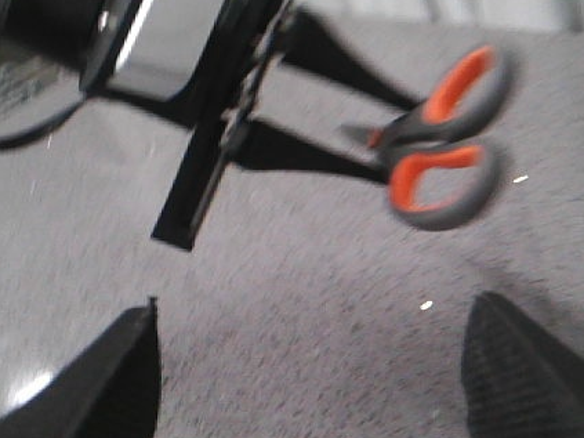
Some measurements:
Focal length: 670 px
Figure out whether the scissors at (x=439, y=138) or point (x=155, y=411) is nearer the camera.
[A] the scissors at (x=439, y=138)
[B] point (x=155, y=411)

B

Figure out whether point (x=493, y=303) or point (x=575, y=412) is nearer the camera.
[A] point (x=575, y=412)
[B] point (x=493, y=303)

A

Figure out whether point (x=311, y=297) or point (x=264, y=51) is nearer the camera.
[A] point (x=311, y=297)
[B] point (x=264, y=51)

B

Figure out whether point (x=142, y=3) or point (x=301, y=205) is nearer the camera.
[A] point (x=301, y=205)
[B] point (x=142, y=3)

B

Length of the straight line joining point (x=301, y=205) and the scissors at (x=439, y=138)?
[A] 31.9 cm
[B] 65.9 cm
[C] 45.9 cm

A

